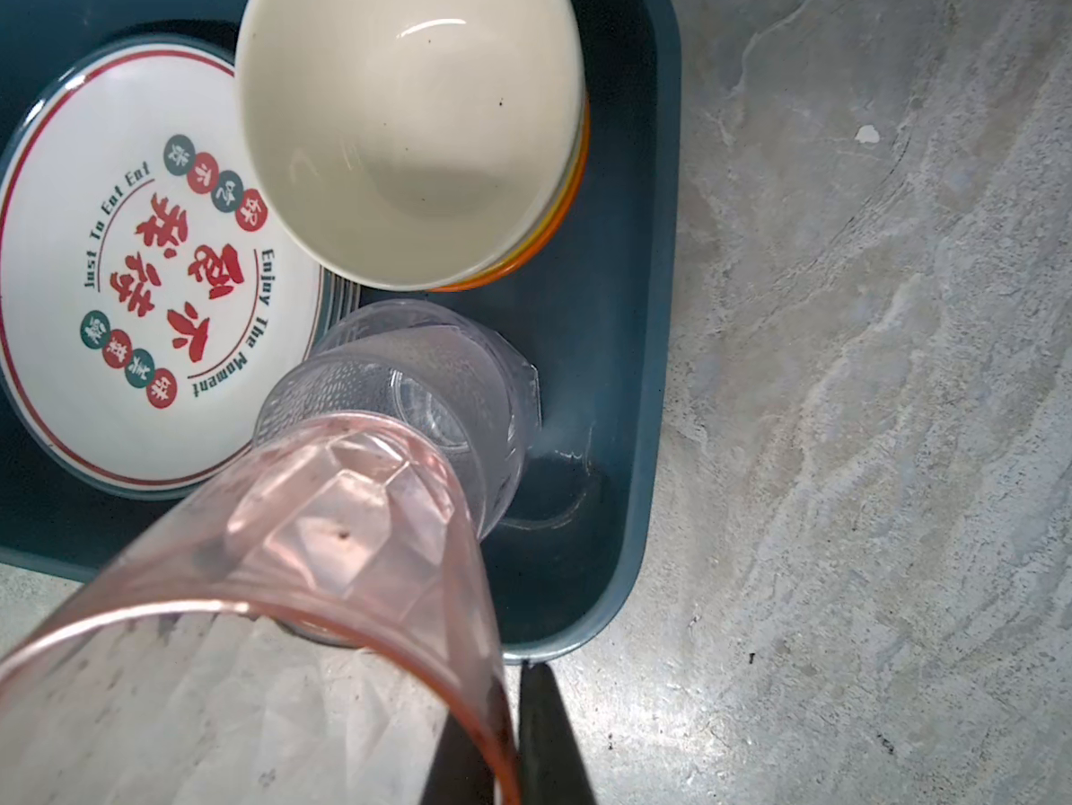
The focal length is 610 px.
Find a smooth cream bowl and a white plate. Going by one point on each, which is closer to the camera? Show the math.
Smooth cream bowl: at (410, 48), depth ~ 22.8 cm
White plate: at (153, 295), depth ~ 30.0 cm
Compare the depths: 22.8 < 30.0
Closer: smooth cream bowl
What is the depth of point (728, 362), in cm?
26.4
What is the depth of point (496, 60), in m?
0.224
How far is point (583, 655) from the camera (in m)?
0.282
